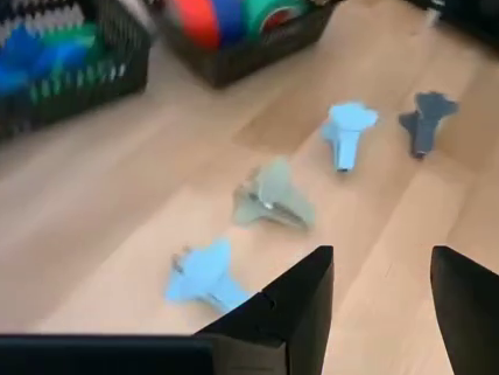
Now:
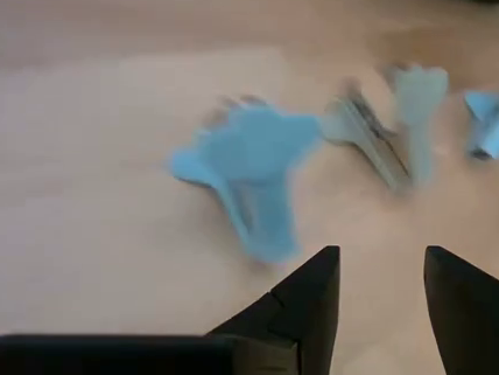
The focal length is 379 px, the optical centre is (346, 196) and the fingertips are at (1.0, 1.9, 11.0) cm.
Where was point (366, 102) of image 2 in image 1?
[252, 191]
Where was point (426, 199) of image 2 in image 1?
[323, 221]
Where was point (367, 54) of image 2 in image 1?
[241, 147]
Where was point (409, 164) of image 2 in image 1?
[297, 214]
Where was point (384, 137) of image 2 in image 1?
[273, 207]
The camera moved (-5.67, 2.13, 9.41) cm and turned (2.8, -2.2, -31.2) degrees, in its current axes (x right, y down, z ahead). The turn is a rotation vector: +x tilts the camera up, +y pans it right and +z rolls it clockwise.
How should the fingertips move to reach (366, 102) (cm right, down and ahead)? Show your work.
Same point in image 1: (252, 191)
Lens distortion: small
With the camera's turn undone = (252, 191) rotated by (-2.8, 2.2, 31.2) degrees = (278, 165)
Disparity in x = 278 - 366 = -88 px
Pixels from centre = 278 - 346 = -68 px
Depth = (focal length × move right - pixels from centre × move ahead) / disparity = (379 × (-5.67) - (-68) × 9.41) / (-88) = (-2148.93 - (-639.88)) / (-88) = -1509.05 / (-88) = 17.1 cm
Right of the camera = (x - centre x) × depth / focal length = (366 - 346) × 17.1 / 379 = 0.9 cm
Down from the camera = (y - centre y) × depth / focal length = (102 - 196) × 17.1 / 379 = -4.2 cm
From the fingertips = (right, down, depth) - fingertips = (0.9, -4.2, 17.1) - (1.0, 1.9, 11.0) = (-0.1, -6.1, 6.1) cm
Would closing now pinch that exact spot? no
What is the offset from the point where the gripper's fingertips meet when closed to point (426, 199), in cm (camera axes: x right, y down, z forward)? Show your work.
Same point in image 1: (323, 221)
Lens distortion: small
With the camera's turn undone = (323, 221) rotated by (-2.8, 2.2, 31.2) degrees = (322, 227)
Disparity in x = 322 - 426 = -104 px
Pixels from centre = 322 - 346 = -24 px
Depth = (focal length × move right - pixels from centre × move ahead) / disparity = (379 × (-5.67) - (-24) × 9.41) / (-104) = (-2148.93 - (-225.84)) / (-104) = -1923.09 / (-104) = 18.5 cm
Right of the camera = (x - centre x) × depth / focal length = (426 - 346) × 18.5 / 379 = 3.9 cm
Down from the camera = (y - centre y) × depth / focal length = (199 - 196) × 18.5 / 379 = 0.1 cm
From the fingertips = (right, down, depth) - fingertips = (3.9, 0.1, 18.5) - (1.0, 1.9, 11.0) = (2.9, -1.8, 7.5) cm
Would closing now pinch that exact spot? no
